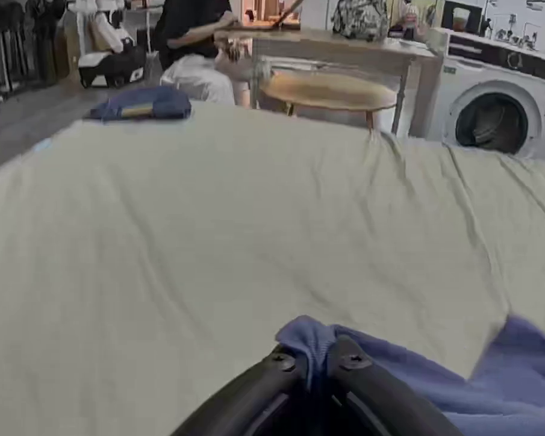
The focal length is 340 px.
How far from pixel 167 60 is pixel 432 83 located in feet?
4.279

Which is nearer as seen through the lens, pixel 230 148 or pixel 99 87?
pixel 230 148

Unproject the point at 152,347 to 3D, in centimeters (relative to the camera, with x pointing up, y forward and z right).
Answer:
(-13.3, 32.7, -12.5)

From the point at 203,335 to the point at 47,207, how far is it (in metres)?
0.361

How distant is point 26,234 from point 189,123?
1.576 feet

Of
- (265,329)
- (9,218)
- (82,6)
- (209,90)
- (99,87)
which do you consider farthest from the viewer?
(99,87)

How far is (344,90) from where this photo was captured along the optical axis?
5.530ft

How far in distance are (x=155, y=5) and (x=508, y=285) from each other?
18.830ft

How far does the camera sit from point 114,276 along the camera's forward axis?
0.400 meters

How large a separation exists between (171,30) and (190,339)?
1546 mm

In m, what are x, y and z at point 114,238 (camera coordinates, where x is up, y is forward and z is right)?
(-0.032, 0.454, -0.222)

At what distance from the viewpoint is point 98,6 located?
2.772 meters

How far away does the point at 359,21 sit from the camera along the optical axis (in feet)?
4.422

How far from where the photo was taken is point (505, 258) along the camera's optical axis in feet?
1.477

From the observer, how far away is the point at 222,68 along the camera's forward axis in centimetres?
175.2

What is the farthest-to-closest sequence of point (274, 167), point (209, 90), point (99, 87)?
point (99, 87) → point (209, 90) → point (274, 167)

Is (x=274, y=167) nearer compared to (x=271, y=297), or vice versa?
(x=271, y=297)

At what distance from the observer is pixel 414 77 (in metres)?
1.482

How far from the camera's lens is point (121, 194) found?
54.1 centimetres

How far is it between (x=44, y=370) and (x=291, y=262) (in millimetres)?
320

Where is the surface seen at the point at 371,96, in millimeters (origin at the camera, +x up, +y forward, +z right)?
(618, 1621, 499)

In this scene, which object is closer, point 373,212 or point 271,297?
point 271,297

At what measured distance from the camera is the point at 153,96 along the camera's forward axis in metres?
0.872
